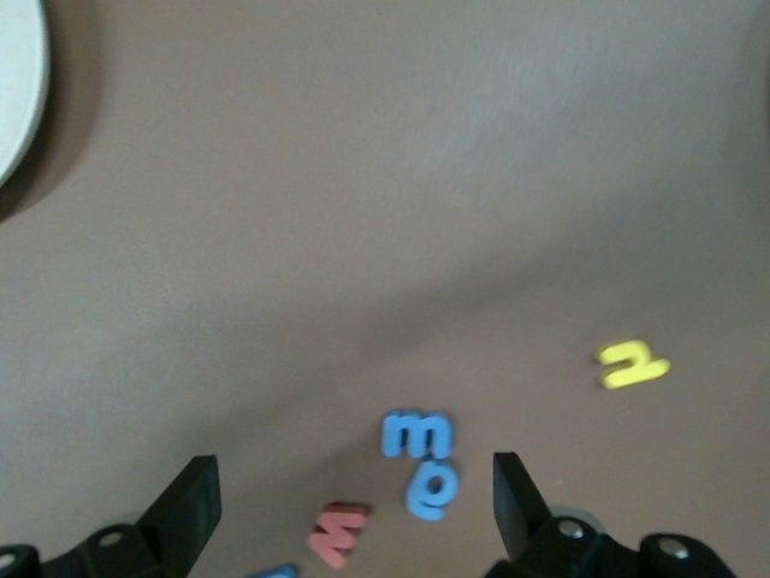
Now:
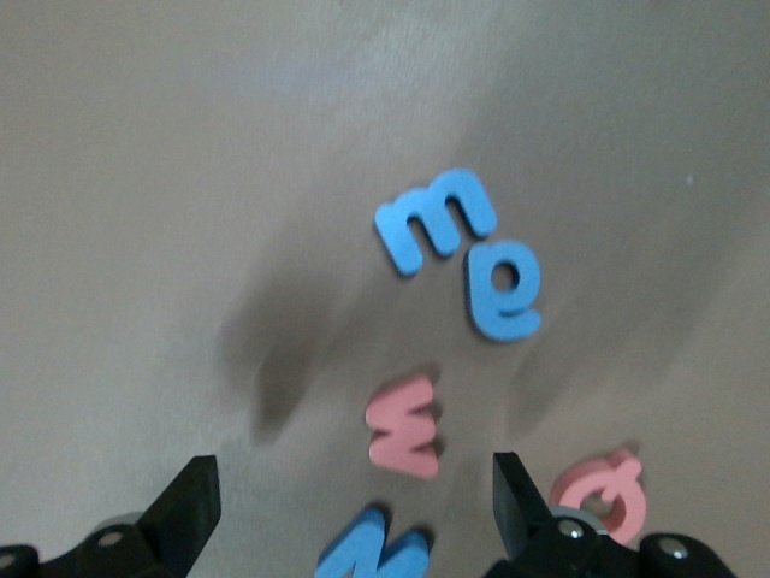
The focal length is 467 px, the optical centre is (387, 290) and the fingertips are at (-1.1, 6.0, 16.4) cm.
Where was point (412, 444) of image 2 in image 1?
[335, 544]
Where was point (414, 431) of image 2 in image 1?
[340, 538]
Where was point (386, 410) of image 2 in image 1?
[332, 519]
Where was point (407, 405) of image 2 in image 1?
[345, 523]
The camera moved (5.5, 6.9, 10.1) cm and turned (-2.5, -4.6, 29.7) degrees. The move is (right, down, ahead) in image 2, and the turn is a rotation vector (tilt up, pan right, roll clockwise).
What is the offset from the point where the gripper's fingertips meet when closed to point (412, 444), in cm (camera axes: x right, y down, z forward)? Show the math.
Same point in image 1: (335, 544)
Lens distortion: small
Corrected for the turn = (335, 544) rotated by (2.5, 4.6, -29.7) degrees = (497, 503)
Shift in x = 497 − 412 = 85 px
Pixels from centre = 497 − 387 = 110 px
Depth = (focal length × move right − pixels from centre × move ahead) / shift = (467 × 5.5 − 110 × 10.1) / 85 = (2568.5 − 1111) / 85 = 1457.5 / 85 = 17.1 cm
Right of the camera = (x − centre x) × depth / focal length = (412 − 387) × 17.1 / 467 = 0.9 cm
Down from the camera = (y − centre y) × depth / focal length = (444 − 290) × 17.1 / 467 = 5.6 cm
From the fingertips = (right, down, depth) − fingertips = (0.9, 5.6, 17.1) − (-1.1, 6.0, 16.4) = (2.0, -0.4, 0.7) cm
Between the fingers? maybe
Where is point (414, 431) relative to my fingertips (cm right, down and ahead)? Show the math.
Same point in image 1: (340, 538)
Lens distortion: small
Corrected for the turn = (340, 538) rotated by (2.5, 4.6, -29.7) degrees = (498, 496)
Shift in x = 498 − 414 = 84 px
Pixels from centre = 498 − 387 = 111 px
Depth = (focal length × move right − pixels from centre × move ahead) / shift = (467 × 5.5 − 111 × 10.1) / 84 = (2568.5 − 1121.1) / 84 = 1447.4 / 84 = 17.2 cm
Right of the camera = (x − centre x) × depth / focal length = (414 − 387) × 17.2 / 467 = 1.0 cm
Down from the camera = (y − centre y) × depth / focal length = (431 − 290) × 17.2 / 467 = 5.2 cm
From the fingertips = (right, down, depth) − fingertips = (1.0, 5.2, 17.2) − (-1.1, 6.0, 16.4) = (2.1, -0.8, 0.8) cm
Between the fingers? maybe
